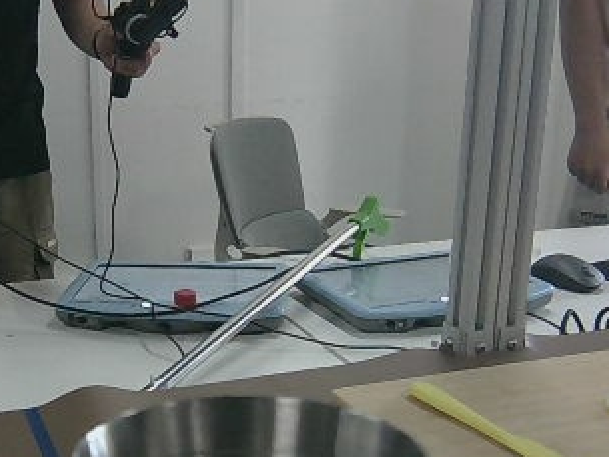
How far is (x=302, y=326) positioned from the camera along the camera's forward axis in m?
1.201

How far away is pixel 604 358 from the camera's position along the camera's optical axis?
78.6 centimetres

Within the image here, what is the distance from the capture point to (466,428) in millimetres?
642

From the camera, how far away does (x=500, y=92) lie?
748 mm

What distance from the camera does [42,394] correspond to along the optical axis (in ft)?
3.123

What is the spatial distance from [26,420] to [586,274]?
970 millimetres

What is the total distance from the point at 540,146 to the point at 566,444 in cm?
25.5

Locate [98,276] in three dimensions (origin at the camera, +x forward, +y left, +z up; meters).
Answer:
(1.280, 0.288, -0.066)

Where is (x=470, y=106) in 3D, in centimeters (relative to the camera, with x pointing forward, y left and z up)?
(76.0, -12.8, 9.4)

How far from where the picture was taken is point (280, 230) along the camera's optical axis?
233.7cm

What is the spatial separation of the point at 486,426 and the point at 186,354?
0.519 m

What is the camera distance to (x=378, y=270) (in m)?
1.362

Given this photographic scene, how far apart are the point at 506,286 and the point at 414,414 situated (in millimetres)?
189

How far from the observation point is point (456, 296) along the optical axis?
2.636ft

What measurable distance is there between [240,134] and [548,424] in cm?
164.1

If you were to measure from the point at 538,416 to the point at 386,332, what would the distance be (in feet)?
1.702

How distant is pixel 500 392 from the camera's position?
707mm

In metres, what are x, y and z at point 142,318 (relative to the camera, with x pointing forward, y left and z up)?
(1.142, 0.201, -0.112)
